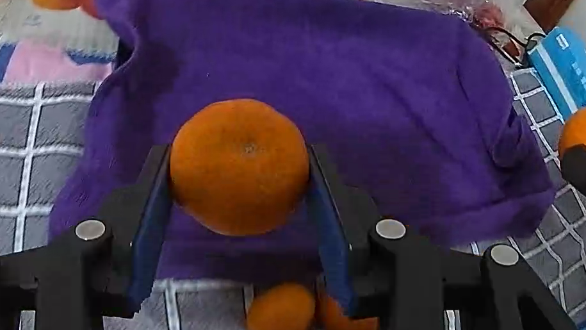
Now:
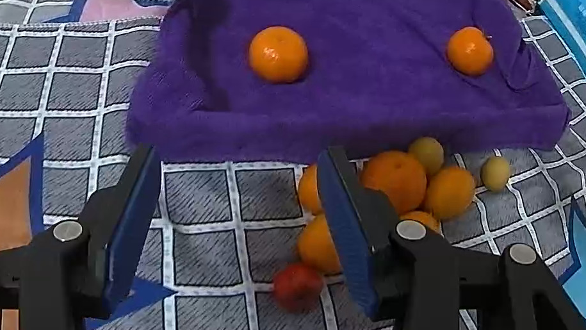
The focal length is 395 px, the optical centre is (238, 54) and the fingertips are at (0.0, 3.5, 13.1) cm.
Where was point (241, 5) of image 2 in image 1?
[194, 61]
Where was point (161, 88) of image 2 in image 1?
[90, 183]
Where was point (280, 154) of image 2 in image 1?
[227, 271]
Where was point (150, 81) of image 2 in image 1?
[77, 174]
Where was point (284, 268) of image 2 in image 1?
out of view
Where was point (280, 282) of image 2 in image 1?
out of view
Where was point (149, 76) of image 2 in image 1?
[76, 168]
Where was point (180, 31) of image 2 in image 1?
[113, 114]
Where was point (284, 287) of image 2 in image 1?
out of view
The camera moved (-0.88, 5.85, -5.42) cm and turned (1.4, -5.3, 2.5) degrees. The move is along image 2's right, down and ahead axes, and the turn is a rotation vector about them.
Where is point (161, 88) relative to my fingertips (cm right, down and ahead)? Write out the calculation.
Match in image 1: (90, 183)
Lens distortion: too large to triangulate
Estimated depth ~ 21.6 cm
Right of the camera = (x - centre x) * depth / focal length = (161 - 238) * 21.6 / 395 = -4.2 cm
Down from the camera = (y - centre y) * depth / focal length = (88 - 54) * 21.6 / 395 = 1.9 cm
Offset = (right, down, depth) - fingertips = (-4.2, 1.9, 21.6) - (0.0, 3.5, 13.1) = (-4.2, -1.6, 8.5) cm
Between the fingers? no
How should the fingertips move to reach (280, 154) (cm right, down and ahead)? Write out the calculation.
Match in image 1: (227, 271)
Lens distortion: too large to triangulate
Estimated depth ~ 23.2 cm
Right of the camera = (x - centre x) * depth / focal length = (280 - 238) * 23.2 / 395 = 2.5 cm
Down from the camera = (y - centre y) * depth / focal length = (154 - 54) * 23.2 / 395 = 5.9 cm
Offset = (right, down, depth) - fingertips = (2.5, 5.9, 23.2) - (0.0, 3.5, 13.1) = (2.5, 2.4, 10.1) cm
Between the fingers? no
